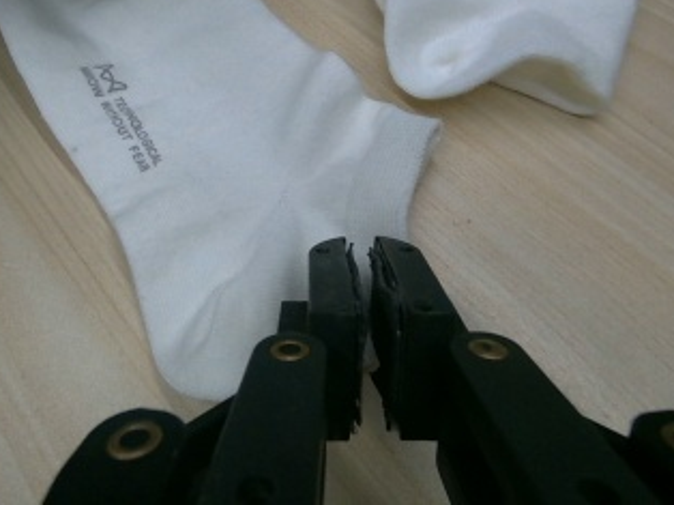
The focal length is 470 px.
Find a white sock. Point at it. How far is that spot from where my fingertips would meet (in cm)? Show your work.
Where the fingertips would meet: pixel (355, 282), depth: about 11.2 cm
White sock: pixel (535, 39), depth: about 13.2 cm
Forward = object depth - fingertip depth = 13.2 - 11.2 = 2.0 cm
Right of the fingertips: about 5.3 cm
Down from the fingertips: about -6.8 cm
Straight-line distance = sqrt(forward^2 + right^2 + down^2) = sqrt(2.0^2 + 5.3^2 + (-6.8)^2) = 8.9 cm
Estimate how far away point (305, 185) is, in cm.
11.7
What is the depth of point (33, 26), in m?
0.15
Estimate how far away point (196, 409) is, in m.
0.09
